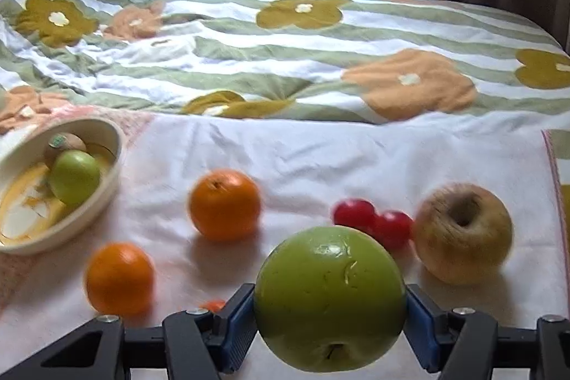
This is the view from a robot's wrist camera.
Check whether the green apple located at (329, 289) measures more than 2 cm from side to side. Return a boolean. true
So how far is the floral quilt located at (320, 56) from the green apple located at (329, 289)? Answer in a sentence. The floral quilt located at (320, 56) and the green apple located at (329, 289) sit about 89.2 cm from each other.
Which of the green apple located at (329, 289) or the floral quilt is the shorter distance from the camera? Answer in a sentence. Between the floral quilt and the green apple located at (329, 289), the nearer to the camera turns out to be the green apple.
